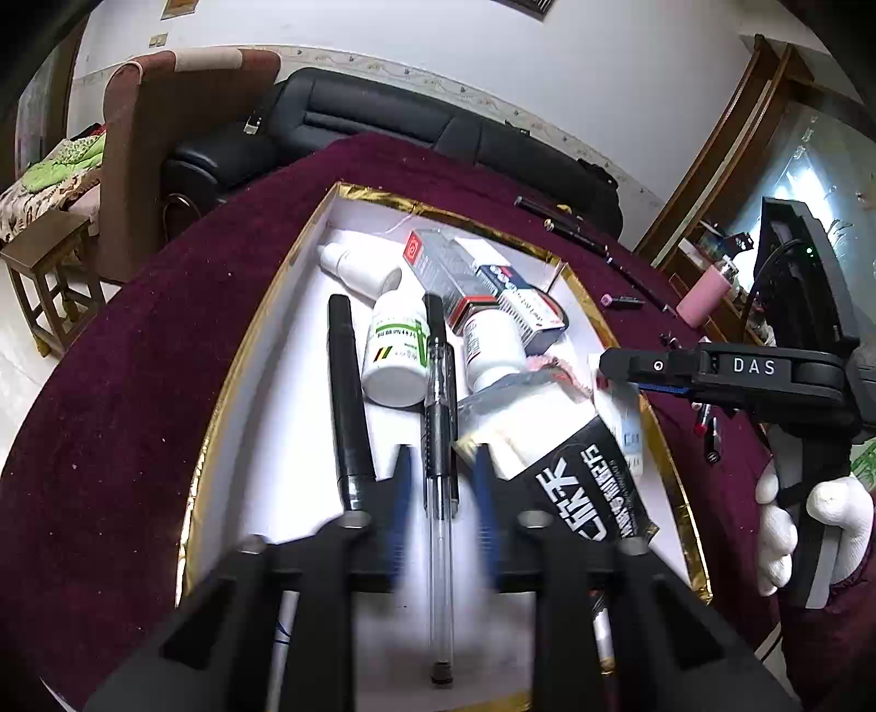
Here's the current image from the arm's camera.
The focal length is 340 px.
[request] Which edge of the image, right or left, should be trimmed inward to remove the white green-label bottle near (x=397, y=351) while keeping the black packet near (x=592, y=482)?
[reply] Left.
[request] To pan the camera from the black packet near (x=592, y=482) toward the white green-label bottle near (x=397, y=351), which way should it turn, left or right?
[reply] Left.
[request] With the gripper at the image centre, which of its sides is more likely to bump the white gold-rimmed tray near (x=263, y=307), right or left?
[reply] Left.
